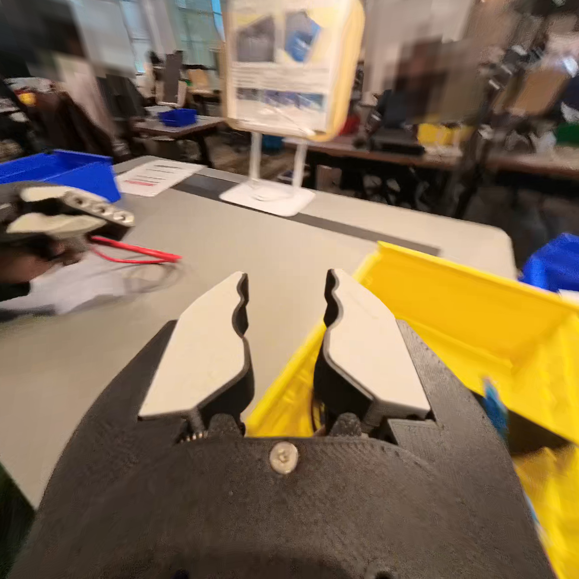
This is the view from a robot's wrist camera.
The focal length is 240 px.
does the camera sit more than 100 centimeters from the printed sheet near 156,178 No
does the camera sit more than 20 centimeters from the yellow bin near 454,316 Yes
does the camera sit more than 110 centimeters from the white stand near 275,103 No
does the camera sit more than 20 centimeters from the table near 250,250 Yes
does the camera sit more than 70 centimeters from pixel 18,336 No
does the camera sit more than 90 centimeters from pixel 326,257 No
